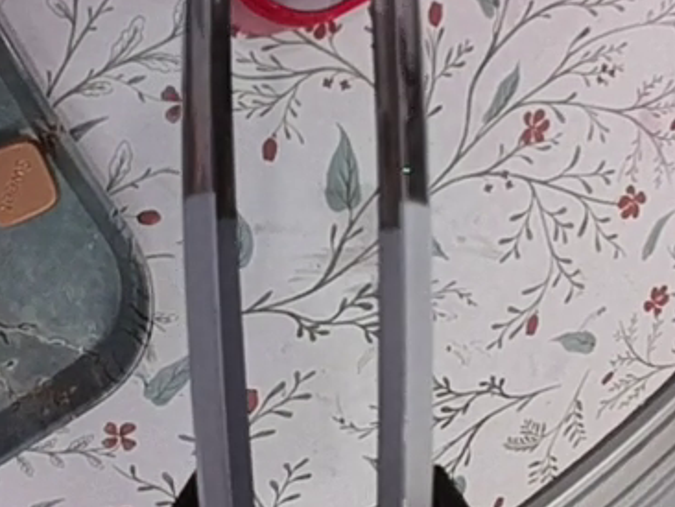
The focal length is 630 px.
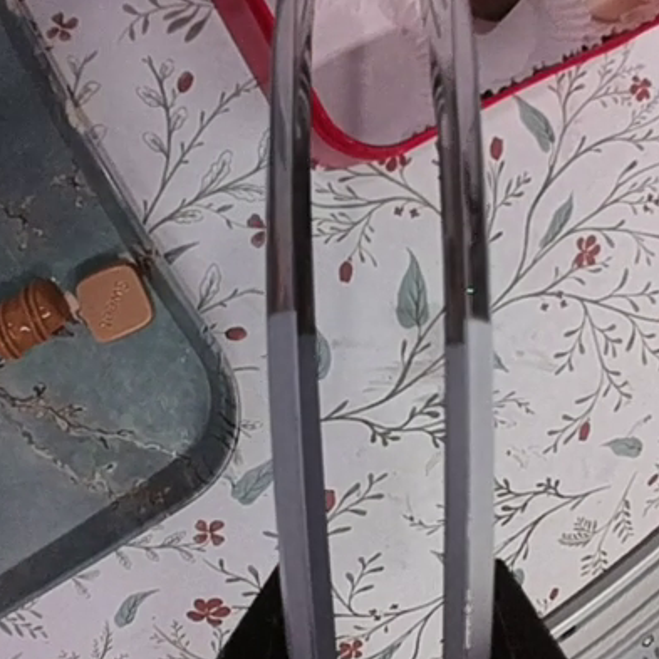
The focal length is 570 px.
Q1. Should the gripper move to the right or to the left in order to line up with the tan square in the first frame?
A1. left

